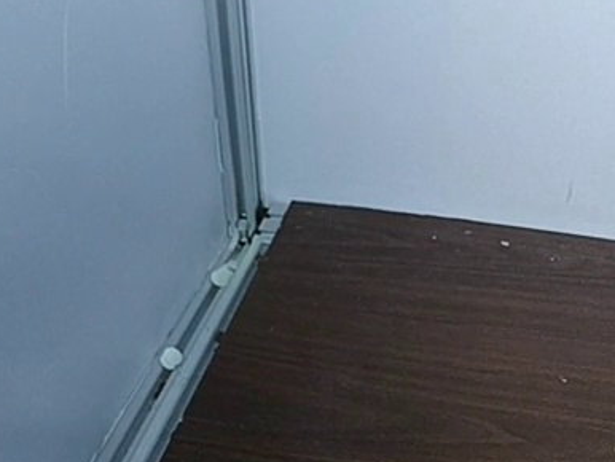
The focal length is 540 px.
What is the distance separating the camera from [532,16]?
1.306 ft

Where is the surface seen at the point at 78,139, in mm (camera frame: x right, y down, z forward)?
(-131, -54, 288)

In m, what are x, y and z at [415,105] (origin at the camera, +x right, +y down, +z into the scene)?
(0.095, -0.110, 0.461)

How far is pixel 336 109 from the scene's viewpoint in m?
0.480

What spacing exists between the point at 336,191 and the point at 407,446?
0.941 feet

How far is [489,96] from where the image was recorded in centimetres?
43.9

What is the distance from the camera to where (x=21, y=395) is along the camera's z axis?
24.9 centimetres

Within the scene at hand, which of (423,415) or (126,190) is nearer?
(423,415)

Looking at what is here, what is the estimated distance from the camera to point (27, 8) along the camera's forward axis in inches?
9.03

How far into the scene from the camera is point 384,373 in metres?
0.333

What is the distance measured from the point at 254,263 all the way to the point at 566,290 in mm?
264

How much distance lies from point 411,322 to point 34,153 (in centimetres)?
26.9

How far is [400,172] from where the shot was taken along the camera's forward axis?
49.5 centimetres

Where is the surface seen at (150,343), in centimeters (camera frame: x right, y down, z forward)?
(-12.0, 8.6, 39.4)

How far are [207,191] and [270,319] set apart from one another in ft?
0.504

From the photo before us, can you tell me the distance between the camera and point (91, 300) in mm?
313

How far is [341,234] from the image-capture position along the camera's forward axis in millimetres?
471

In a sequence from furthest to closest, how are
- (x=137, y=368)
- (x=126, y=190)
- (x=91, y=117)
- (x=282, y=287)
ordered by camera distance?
(x=282, y=287), (x=137, y=368), (x=126, y=190), (x=91, y=117)

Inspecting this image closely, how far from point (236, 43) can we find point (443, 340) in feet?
0.977

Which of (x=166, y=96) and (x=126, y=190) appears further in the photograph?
(x=166, y=96)

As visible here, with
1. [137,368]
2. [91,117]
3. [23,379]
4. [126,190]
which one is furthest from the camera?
[137,368]

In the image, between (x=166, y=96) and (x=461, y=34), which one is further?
(x=461, y=34)

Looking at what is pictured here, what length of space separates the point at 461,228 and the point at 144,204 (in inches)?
10.91
